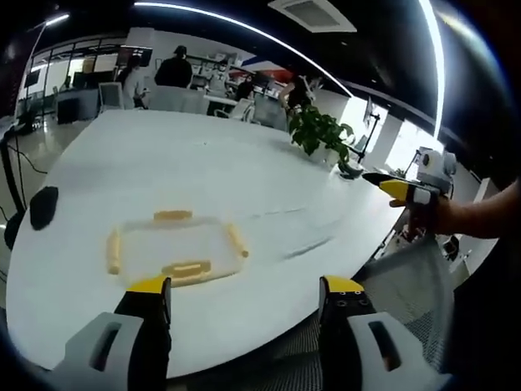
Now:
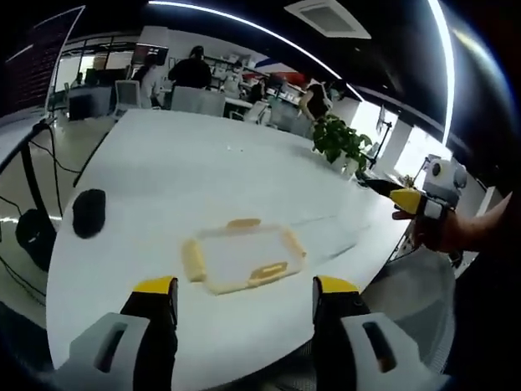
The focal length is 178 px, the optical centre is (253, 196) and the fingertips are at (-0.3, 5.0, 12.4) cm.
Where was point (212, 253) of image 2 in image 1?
[134, 246]
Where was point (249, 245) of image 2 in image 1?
[178, 240]
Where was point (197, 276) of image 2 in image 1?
[112, 268]
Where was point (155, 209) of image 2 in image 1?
[108, 203]
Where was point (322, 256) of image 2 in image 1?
[281, 254]
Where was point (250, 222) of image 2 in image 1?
[179, 214]
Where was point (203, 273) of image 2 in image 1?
[115, 265]
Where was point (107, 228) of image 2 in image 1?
[55, 222]
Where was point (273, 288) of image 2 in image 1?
[201, 290]
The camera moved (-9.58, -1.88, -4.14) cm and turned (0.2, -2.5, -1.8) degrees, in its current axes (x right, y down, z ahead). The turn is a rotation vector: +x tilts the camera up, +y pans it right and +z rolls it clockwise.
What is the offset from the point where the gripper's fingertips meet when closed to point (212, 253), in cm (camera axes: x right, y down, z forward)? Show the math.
In image 1: (134, 246)
Lens distortion: too large to triangulate
Depth ≈ 25.2 cm
Right of the camera ≈ -6.0 cm
Down from the camera ≈ 8.6 cm
Offset = (right, down, depth) − fingertips = (-6.0, 8.6, 25.2) − (-0.3, 5.0, 12.4) = (-5.7, 3.6, 12.8) cm
Would the fingertips close on that exact spot? no
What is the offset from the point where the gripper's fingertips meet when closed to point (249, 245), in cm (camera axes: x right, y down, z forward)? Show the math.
In image 1: (178, 240)
Lens distortion: too large to triangulate
Depth ≈ 29.1 cm
Right of the camera ≈ -0.6 cm
Down from the camera ≈ 8.4 cm
Offset = (right, down, depth) − fingertips = (-0.6, 8.4, 29.1) − (-0.3, 5.0, 12.4) = (-0.3, 3.4, 16.7) cm
Would the fingertips close on that exact spot? no
